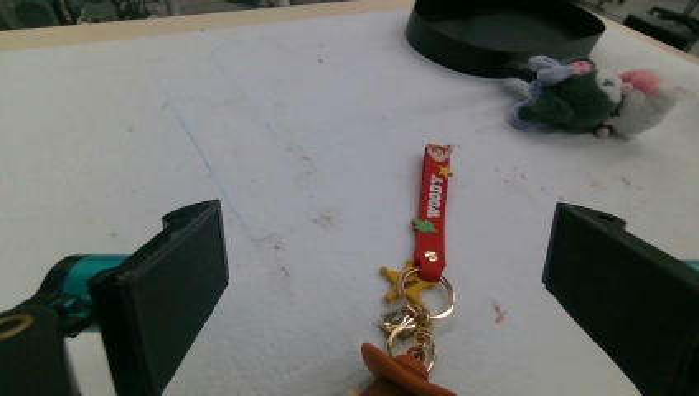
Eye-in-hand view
Prompt: Depth to the strap near [432, 205], please.
Response: 0.225 m.

Prompt: Depth to point [305, 127], please.
Response: 0.270 m.

Prompt: Depth to point [594, 322], please.
Response: 0.078 m.

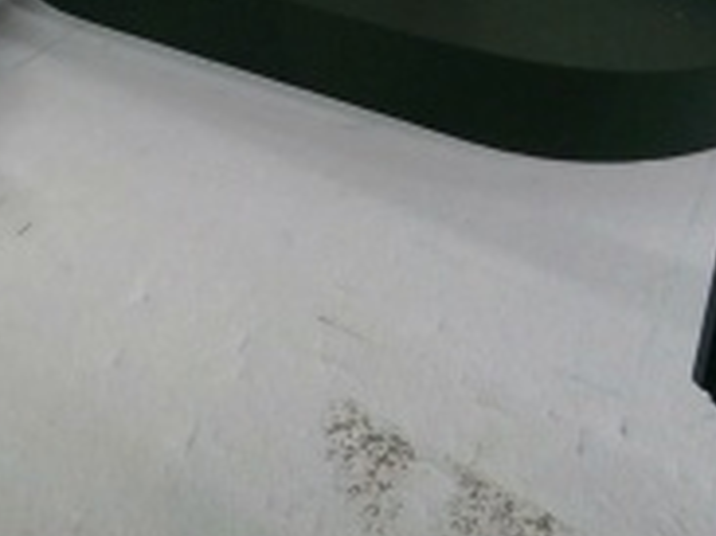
Prompt: Depth to point [5, 181], please.
Response: 0.227 m.

Prompt: Depth to point [95, 29], please.
Response: 0.282 m.

Prompt: Depth to point [369, 522], please.
Response: 0.167 m.

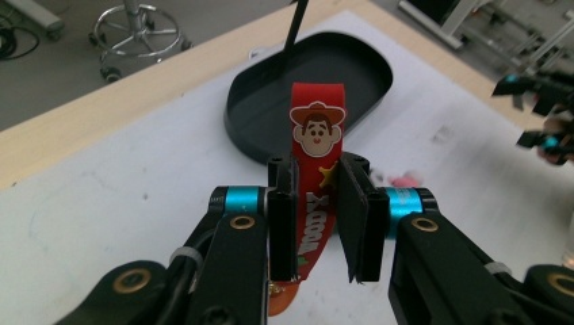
Prompt: Depth to the black oval tray near [271, 102], please.
Response: 0.412 m.

Prompt: Depth to point [148, 33], please.
Response: 1.170 m.

Prompt: Depth to point [169, 79], please.
Response: 0.418 m.

